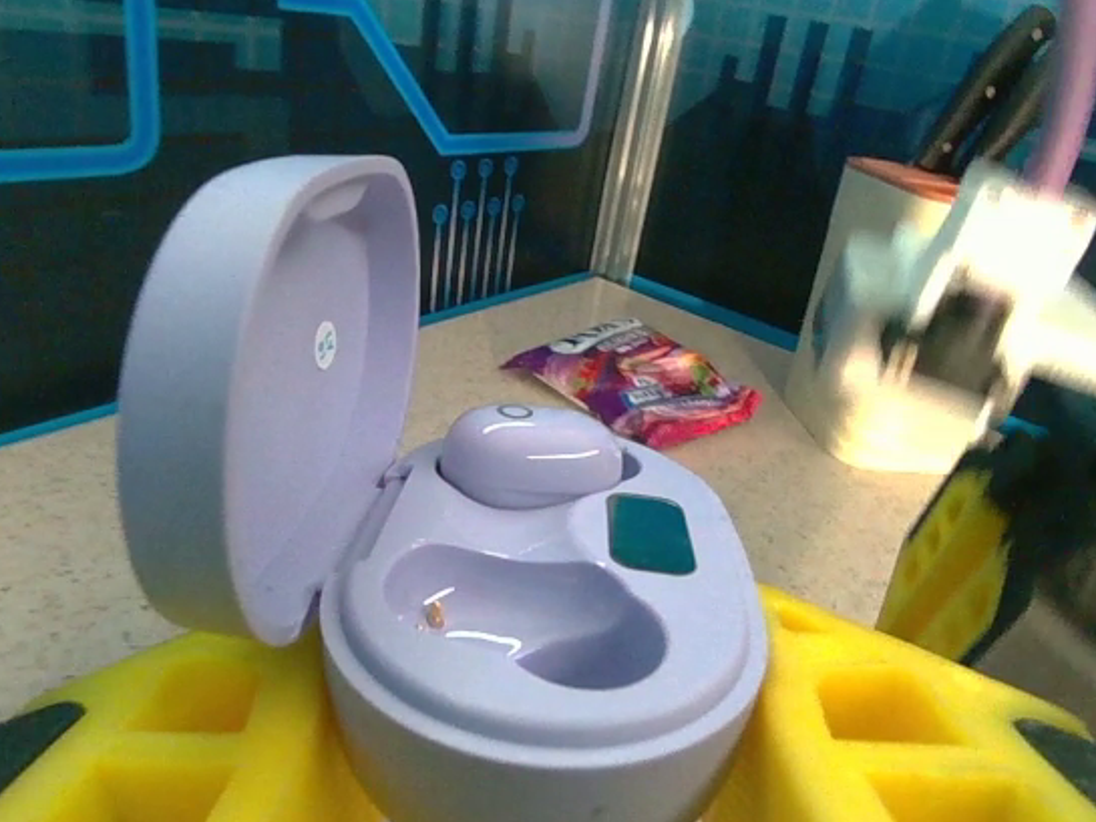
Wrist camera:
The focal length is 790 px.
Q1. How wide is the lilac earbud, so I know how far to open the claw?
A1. 1 centimetre.

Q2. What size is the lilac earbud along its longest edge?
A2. 2 centimetres.

